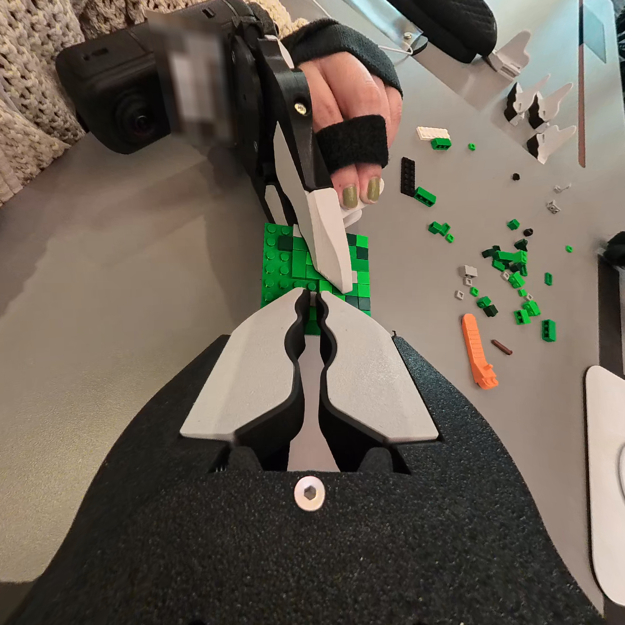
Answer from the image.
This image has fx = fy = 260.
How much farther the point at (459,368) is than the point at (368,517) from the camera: 20.5 cm.
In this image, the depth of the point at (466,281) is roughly 28.0 cm.
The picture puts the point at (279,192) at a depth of 16.4 cm.
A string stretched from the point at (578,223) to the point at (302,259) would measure 48.4 cm.
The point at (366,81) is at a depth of 13.3 cm.
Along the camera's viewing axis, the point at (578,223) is 39.4 cm out.
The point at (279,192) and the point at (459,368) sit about 22.4 cm from each other.
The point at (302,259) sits 14.9 cm from the camera.
